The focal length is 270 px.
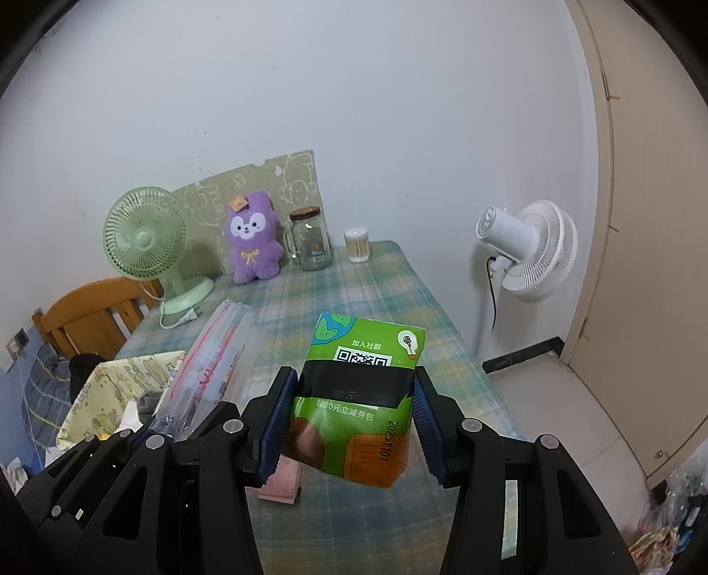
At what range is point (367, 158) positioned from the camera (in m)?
0.62

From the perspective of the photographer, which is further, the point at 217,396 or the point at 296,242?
the point at 296,242

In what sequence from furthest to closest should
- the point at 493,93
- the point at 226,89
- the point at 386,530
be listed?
1. the point at 493,93
2. the point at 226,89
3. the point at 386,530

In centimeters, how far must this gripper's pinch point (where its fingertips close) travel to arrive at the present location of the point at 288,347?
30.0

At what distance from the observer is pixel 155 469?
50 millimetres

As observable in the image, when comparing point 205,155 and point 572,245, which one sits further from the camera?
point 205,155

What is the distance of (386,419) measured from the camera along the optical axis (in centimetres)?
9.4

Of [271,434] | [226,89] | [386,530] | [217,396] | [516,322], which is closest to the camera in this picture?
[271,434]

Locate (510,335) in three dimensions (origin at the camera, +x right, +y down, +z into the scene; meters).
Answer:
(0.690, 0.129, 1.038)

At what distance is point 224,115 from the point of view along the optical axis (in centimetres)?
50.9

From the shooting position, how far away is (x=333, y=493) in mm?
213

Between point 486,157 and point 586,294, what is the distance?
771mm

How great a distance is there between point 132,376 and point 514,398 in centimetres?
128.9

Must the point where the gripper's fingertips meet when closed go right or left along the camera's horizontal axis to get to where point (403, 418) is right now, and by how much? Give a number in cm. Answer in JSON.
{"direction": "right", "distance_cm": 1.8}

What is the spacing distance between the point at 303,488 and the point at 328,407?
0.620ft

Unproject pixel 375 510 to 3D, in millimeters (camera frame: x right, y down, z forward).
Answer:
(21, 184, 194)

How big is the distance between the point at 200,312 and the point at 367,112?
63.3cm

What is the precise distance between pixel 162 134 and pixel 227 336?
732 millimetres

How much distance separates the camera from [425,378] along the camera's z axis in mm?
104

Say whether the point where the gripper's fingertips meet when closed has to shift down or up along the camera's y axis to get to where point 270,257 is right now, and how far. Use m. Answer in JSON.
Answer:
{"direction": "up", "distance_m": 0.151}

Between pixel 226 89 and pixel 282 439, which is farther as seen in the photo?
pixel 226 89

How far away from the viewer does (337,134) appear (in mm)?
584

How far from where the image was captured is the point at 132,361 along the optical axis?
27.2 centimetres

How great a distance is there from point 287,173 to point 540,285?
0.68m

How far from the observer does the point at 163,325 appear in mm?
541

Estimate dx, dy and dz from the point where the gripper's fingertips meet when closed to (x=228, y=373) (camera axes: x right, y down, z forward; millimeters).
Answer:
(-68, 1, 5)

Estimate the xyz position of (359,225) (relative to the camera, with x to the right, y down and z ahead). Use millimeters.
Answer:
(23, -216, 716)
